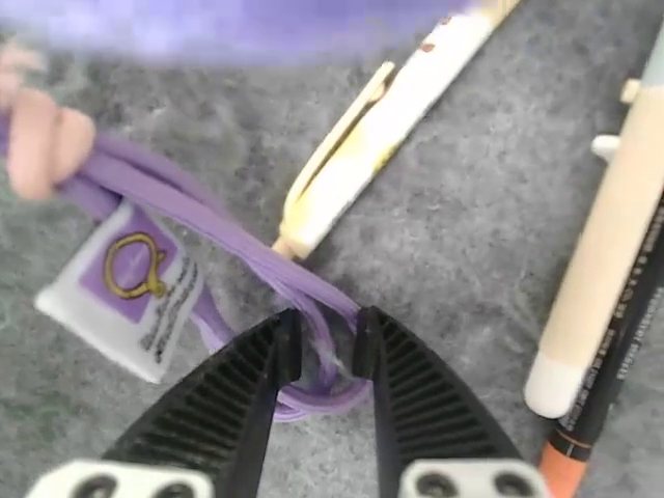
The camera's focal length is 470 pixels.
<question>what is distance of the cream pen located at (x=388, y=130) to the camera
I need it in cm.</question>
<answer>11.3 centimeters</answer>
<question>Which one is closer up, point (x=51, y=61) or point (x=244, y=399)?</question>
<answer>point (x=244, y=399)</answer>
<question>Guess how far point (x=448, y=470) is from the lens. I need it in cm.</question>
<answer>7.5 centimeters</answer>
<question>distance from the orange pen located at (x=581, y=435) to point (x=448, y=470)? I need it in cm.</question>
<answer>6.0 centimeters</answer>
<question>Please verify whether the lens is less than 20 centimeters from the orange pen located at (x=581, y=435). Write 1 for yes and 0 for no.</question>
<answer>1</answer>
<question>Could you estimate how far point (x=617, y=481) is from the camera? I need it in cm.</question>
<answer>12.8 centimeters</answer>
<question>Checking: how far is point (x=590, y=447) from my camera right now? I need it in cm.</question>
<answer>11.7 centimeters</answer>
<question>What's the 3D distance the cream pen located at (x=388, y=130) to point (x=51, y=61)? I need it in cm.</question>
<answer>8.6 centimeters</answer>
